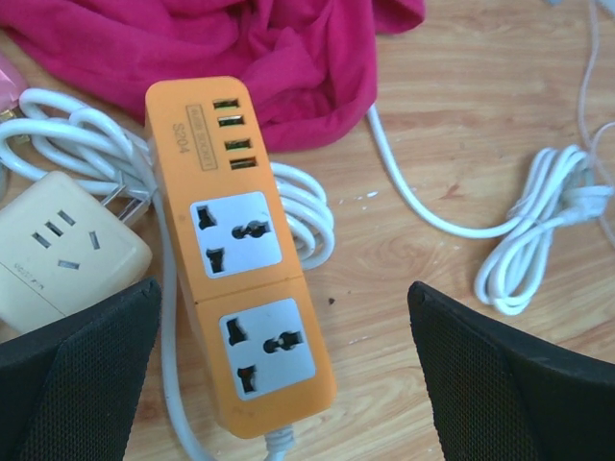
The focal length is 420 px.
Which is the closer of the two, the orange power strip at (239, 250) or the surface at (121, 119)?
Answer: orange power strip at (239, 250)
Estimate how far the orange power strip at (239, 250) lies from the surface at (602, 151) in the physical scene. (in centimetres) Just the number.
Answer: 42.3
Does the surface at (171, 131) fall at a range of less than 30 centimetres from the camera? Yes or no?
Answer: Yes.
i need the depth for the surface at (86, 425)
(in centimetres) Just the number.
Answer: 9.3
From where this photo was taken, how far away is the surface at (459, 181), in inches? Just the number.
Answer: 13.3
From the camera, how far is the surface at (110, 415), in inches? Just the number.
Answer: 4.2
